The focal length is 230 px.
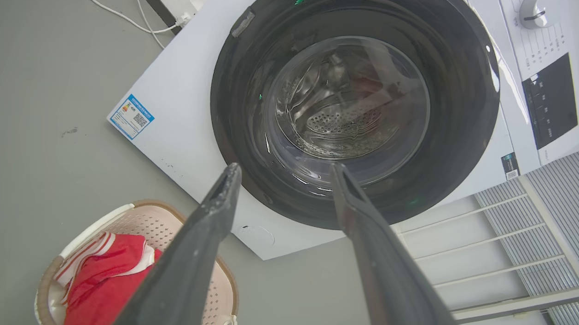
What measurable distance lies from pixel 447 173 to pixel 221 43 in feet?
1.574

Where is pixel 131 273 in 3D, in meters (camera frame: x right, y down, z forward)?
(-0.281, 0.199, 0.394)

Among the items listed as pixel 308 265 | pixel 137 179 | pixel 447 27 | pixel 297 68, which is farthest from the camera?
pixel 308 265

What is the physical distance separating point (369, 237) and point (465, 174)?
1.459 ft

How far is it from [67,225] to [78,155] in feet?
0.515

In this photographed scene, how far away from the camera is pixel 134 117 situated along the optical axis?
51.9 cm

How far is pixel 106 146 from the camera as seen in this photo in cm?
53.5

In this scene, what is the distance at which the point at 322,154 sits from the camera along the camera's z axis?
54.5 centimetres

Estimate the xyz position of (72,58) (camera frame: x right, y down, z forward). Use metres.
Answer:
(-0.573, -0.276, 0.558)

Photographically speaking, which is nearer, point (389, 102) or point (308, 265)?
point (389, 102)

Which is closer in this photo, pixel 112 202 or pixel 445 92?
pixel 445 92

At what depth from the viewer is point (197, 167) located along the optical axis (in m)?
0.575

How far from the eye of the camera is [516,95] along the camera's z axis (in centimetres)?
39.8

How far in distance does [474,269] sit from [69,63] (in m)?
1.839

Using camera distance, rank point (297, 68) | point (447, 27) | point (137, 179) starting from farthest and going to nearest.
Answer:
point (137, 179)
point (297, 68)
point (447, 27)

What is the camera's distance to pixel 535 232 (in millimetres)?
1008

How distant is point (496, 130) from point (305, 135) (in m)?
0.389

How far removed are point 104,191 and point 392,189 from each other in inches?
24.74

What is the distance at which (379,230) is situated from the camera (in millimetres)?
69

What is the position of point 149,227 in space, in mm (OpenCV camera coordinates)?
(-284, 131, 452)

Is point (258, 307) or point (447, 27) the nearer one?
point (447, 27)

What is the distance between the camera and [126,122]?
0.529 meters

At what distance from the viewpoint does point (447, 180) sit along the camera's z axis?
0.420 meters
